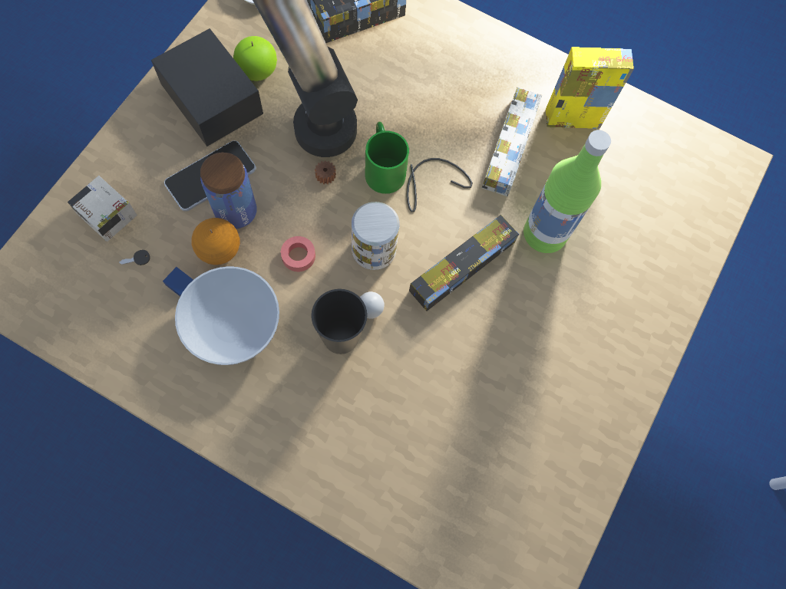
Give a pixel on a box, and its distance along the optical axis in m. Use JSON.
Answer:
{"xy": [463, 262], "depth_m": 1.207}

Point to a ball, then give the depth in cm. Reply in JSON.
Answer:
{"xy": [373, 304], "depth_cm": 117.2}

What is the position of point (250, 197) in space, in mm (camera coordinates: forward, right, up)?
(1191, -227, 155)

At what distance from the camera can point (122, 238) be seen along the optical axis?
1234 millimetres

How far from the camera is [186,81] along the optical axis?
125.6 centimetres

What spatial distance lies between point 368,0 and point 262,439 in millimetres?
788

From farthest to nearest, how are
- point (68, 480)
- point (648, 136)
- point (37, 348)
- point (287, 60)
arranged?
1. point (68, 480)
2. point (648, 136)
3. point (37, 348)
4. point (287, 60)

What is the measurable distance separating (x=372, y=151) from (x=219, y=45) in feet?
1.061

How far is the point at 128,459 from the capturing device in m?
1.858

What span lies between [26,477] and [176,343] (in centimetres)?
93.5

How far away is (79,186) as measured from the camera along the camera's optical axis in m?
1.261

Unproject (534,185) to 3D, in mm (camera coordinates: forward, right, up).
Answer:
(1302, 247, 190)

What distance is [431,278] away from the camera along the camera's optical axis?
1.196m

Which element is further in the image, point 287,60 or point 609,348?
point 609,348

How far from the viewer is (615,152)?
133.2 centimetres

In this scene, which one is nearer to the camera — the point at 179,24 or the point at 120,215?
the point at 120,215

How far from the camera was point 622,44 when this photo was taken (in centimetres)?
234.3

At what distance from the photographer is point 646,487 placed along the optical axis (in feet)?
6.214

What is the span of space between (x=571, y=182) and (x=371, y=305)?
1.165ft
